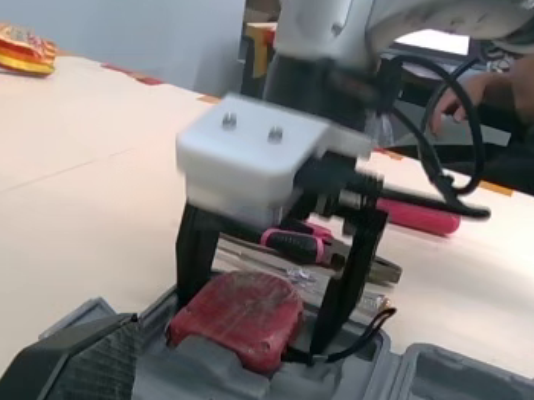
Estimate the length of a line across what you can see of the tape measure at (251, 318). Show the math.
Real size ≈ 5.6 cm
Endpoints: (190, 299), (295, 333)
Size in the image = √((295 − 190)² + (333 − 299)²) = 110 px
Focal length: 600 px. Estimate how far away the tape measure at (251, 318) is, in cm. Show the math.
Distance from the camera = focal length × real size / size in the image = 600 × 5.6 / 110 = 30.5 cm
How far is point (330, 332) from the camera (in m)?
0.306
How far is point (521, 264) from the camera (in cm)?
50.0
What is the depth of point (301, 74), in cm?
25.0
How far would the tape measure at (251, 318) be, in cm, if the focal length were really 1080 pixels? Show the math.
Distance from the camera = focal length × real size / size in the image = 1080 × 5.6 / 110 = 55.0 cm
